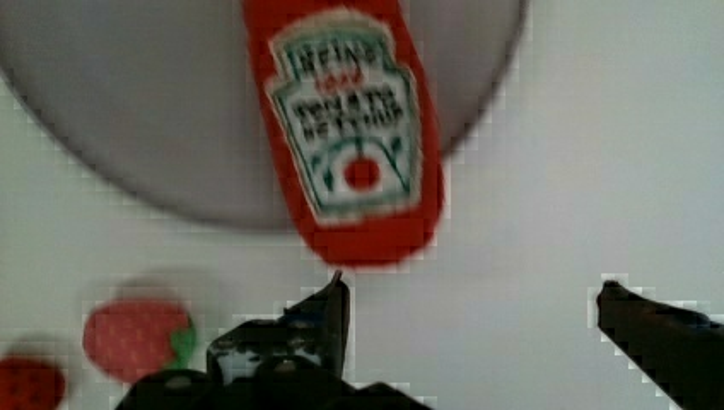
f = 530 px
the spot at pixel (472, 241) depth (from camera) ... 25.4 centimetres
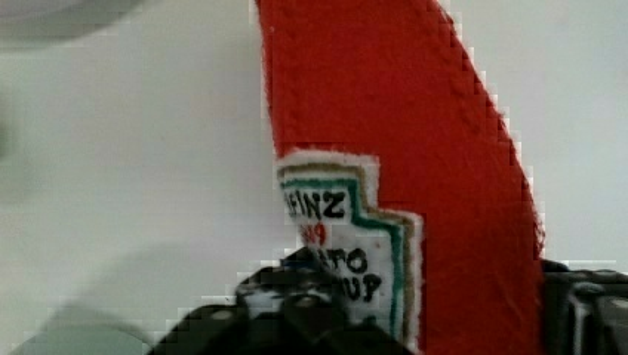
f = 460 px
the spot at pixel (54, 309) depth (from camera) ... 23.2 centimetres
